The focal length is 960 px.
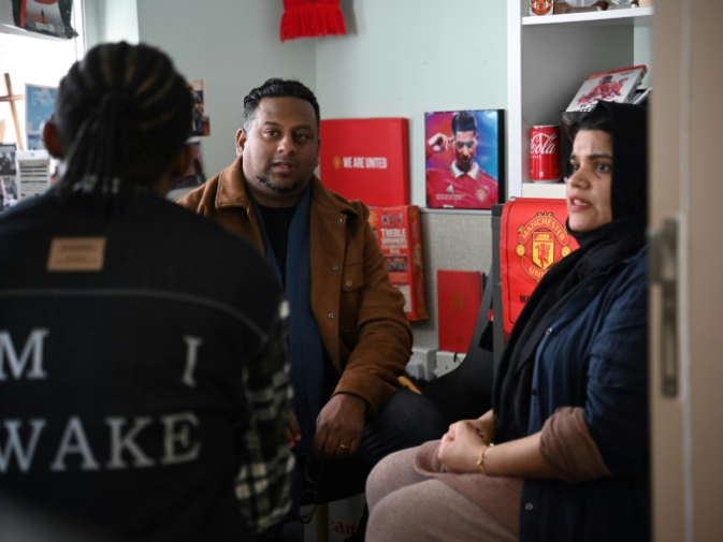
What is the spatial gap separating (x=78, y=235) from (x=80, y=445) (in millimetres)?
244

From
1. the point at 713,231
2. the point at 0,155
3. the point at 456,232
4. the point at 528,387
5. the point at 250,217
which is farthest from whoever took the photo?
the point at 456,232

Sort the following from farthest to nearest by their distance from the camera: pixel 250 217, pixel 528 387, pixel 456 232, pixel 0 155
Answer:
1. pixel 456 232
2. pixel 0 155
3. pixel 250 217
4. pixel 528 387

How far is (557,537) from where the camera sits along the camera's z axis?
5.39ft

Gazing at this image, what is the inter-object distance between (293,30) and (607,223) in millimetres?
1967

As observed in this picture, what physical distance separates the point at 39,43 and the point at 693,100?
245 centimetres

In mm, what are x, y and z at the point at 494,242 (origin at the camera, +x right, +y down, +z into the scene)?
(355, -77, 2566)

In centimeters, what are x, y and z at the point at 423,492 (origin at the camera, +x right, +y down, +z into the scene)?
(12, 42, 182)

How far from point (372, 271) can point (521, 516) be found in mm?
953

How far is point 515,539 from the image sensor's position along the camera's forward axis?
1.70 metres

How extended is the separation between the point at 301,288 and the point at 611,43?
1.20 metres

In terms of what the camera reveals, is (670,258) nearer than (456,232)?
Yes

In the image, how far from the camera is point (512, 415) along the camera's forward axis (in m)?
1.86

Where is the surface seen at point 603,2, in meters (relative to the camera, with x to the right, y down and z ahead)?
(0.63, -0.70, 2.50)

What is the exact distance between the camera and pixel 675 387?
1.04 m

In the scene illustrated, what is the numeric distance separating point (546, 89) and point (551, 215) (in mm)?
416

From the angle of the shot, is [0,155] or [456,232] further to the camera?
[456,232]

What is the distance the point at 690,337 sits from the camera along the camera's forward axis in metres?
1.04

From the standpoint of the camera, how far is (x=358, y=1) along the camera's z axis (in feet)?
11.4

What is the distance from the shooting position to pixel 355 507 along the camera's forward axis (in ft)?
8.84

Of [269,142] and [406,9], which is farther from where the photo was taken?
[406,9]

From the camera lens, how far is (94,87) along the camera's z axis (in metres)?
1.20

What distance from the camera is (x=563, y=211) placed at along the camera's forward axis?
2.38m
